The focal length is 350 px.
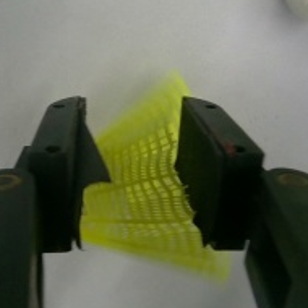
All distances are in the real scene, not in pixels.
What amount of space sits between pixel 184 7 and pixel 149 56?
0.067 feet

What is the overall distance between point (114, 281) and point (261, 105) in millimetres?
99

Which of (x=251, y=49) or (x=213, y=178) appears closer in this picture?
(x=213, y=178)

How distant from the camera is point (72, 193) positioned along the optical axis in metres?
0.080

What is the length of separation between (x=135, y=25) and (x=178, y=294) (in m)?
0.120

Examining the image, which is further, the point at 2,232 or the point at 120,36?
the point at 120,36

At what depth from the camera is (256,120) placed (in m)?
0.142

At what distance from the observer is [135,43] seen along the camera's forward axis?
0.127 meters

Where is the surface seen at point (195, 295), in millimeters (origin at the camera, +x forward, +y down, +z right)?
(167, 66, 19)

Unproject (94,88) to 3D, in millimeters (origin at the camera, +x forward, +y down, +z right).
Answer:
(130, -25, -22)

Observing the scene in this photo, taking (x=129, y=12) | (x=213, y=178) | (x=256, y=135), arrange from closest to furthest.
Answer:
(x=213, y=178) < (x=129, y=12) < (x=256, y=135)

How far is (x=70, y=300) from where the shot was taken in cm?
16.0

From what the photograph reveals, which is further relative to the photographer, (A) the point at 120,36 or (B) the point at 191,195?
(A) the point at 120,36

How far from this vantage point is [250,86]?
0.137 m

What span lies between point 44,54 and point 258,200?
8.9 cm

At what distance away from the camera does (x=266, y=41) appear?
0.133 m

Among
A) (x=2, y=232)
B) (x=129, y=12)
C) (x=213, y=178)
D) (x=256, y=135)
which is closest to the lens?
(x=2, y=232)

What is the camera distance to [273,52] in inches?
5.29

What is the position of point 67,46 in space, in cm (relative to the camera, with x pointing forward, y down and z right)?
(12.4, -3.9, -3.1)

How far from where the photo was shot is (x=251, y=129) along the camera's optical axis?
14.3cm

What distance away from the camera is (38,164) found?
76mm

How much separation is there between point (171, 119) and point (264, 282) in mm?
69

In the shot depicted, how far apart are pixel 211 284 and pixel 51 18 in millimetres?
133
